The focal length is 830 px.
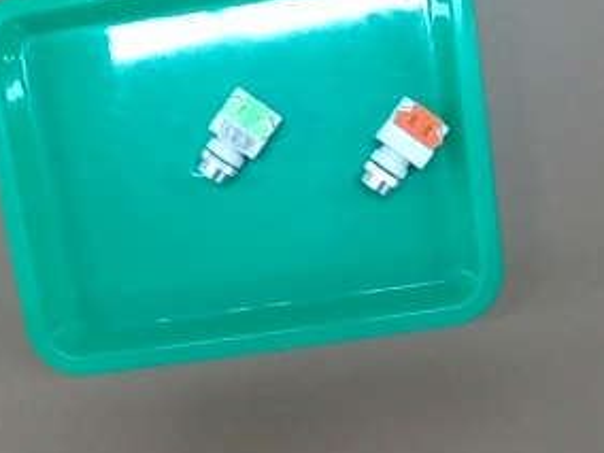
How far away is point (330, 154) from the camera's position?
585 millimetres

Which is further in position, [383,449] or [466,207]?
[383,449]

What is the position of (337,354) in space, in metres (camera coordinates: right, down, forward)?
(0.025, 0.094, 0.607)

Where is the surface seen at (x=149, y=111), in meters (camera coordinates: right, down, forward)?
(-0.108, -0.081, 0.580)

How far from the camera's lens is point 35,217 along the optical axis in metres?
0.577

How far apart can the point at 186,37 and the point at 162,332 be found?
0.211 metres

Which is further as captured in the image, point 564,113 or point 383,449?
point 383,449

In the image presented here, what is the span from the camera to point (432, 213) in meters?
0.590

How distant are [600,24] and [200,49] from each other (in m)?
0.274

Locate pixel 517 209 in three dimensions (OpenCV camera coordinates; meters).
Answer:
(0.152, -0.012, 0.590)

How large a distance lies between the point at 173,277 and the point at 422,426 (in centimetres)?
21.5

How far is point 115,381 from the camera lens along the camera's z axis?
0.611 meters

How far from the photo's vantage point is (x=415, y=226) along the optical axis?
592mm

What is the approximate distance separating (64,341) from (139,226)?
0.099 meters

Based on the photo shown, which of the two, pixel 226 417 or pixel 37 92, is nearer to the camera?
pixel 37 92

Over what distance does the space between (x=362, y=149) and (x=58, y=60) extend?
22.3 centimetres

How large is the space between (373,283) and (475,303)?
0.242 ft

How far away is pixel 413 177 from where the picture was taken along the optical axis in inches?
23.08

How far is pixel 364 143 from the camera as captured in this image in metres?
0.584

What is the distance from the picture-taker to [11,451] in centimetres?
62.0

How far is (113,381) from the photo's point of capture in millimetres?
611
